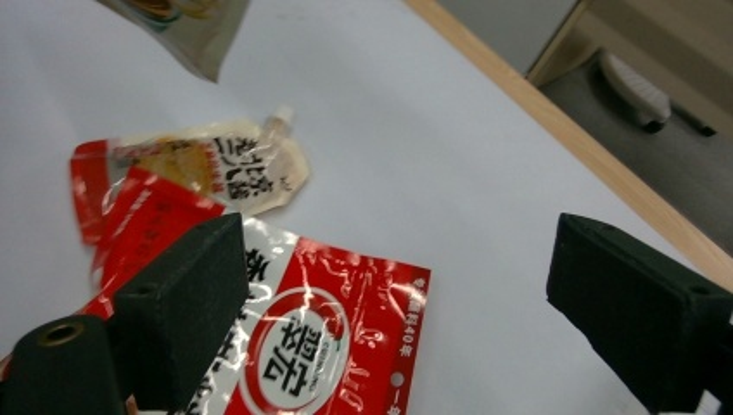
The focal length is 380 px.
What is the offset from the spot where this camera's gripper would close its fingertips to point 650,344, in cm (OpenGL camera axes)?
(4.3, -1.9, 4.5)

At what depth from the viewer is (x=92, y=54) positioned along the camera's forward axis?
1.100 ft

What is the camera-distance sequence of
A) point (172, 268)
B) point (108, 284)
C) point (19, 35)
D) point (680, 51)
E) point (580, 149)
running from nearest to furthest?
1. point (172, 268)
2. point (108, 284)
3. point (19, 35)
4. point (580, 149)
5. point (680, 51)

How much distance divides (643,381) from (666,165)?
1.873 metres

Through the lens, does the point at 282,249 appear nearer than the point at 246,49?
Yes

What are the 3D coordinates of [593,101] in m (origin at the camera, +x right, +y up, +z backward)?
(1.010, 0.469, -1.651)

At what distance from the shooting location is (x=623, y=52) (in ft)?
4.013

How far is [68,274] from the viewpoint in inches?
9.17

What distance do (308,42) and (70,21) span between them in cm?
22.4

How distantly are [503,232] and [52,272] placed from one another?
33.5cm

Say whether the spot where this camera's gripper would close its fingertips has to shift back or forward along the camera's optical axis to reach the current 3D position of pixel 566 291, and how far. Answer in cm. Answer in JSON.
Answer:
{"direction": "back", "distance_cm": 2.3}

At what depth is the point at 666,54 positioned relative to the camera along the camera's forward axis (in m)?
1.137

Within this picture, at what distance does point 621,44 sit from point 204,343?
60.53 inches

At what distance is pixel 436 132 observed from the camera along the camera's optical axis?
1.263ft

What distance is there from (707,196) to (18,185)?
1.995 m

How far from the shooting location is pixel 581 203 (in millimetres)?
379

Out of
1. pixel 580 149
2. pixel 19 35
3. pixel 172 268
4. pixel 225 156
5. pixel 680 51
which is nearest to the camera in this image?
pixel 172 268

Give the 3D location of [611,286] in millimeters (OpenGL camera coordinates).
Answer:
(50, -16, -76)

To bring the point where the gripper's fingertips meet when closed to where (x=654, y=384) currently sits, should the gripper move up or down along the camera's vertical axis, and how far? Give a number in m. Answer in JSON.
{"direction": "down", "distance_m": 0.025}

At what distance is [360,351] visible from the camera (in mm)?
241

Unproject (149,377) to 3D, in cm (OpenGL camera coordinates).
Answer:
(-3.7, -2.9, -6.3)

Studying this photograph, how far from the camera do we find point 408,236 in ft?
1.013

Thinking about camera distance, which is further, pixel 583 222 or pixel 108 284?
pixel 108 284

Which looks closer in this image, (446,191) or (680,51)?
(446,191)

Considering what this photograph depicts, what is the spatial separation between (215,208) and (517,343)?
0.244 metres

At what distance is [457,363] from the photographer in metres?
0.261

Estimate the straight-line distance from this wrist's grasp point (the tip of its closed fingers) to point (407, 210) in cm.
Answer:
21.2
